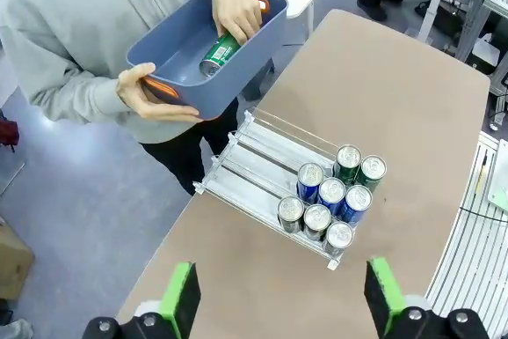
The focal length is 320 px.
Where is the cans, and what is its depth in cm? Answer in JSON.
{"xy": [331, 194], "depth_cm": 59.2}
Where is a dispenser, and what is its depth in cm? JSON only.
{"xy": [256, 154], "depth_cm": 78.8}
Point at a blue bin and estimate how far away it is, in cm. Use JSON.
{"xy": [180, 41], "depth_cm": 59.5}
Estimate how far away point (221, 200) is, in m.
0.746
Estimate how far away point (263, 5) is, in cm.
56.3
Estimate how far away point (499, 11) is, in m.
1.273
